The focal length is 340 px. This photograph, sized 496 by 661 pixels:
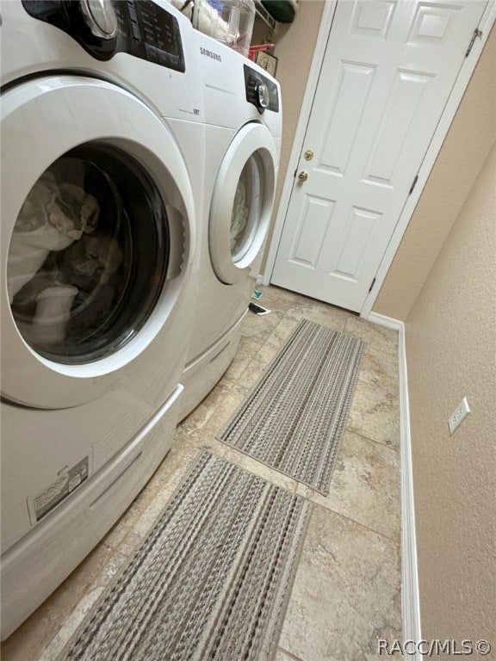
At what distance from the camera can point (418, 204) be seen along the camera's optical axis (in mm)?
2047

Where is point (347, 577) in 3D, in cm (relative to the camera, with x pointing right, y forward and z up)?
(27, 95, -68)

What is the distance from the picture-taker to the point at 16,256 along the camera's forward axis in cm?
49

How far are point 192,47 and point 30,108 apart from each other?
0.43 metres

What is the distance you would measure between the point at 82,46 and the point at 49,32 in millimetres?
44

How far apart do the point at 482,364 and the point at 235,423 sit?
85 cm

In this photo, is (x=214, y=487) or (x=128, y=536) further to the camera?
(x=214, y=487)

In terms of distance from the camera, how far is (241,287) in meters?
1.27

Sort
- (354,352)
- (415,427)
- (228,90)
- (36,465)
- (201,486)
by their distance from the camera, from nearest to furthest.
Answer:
(36,465)
(228,90)
(201,486)
(415,427)
(354,352)

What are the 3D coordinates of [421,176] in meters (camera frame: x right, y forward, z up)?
(1.00, 1.98, 0.89)

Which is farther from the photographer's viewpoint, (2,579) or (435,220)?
(435,220)

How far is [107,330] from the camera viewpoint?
698 mm

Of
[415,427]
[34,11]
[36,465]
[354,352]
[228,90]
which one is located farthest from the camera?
[354,352]

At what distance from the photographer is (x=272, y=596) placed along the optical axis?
0.88 m

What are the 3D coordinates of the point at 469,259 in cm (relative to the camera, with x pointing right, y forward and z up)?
(92, 143, 30)

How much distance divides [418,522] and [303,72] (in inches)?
90.2

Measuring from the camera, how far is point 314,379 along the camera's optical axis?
5.59 feet

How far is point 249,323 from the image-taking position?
2.05m

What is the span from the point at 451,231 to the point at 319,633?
78.4 inches

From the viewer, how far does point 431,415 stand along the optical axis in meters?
1.27

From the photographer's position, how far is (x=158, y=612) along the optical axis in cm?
80

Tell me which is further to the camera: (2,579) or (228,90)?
(228,90)

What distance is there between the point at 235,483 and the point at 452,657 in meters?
0.65
